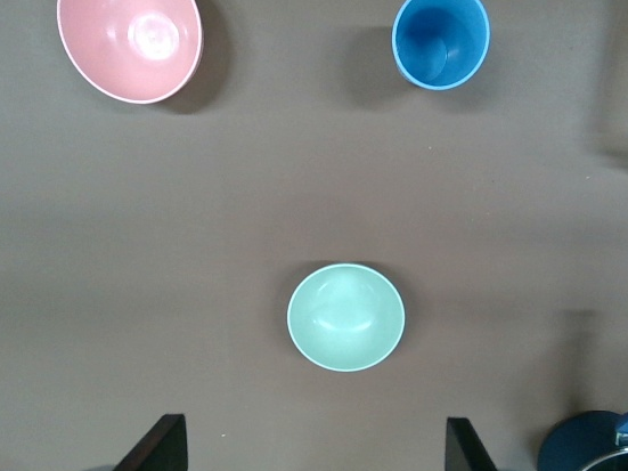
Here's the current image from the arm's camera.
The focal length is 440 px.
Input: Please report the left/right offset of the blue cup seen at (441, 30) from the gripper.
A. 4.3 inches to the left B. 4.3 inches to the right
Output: B
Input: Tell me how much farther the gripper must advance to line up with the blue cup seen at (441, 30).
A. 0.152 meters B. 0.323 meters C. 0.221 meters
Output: B
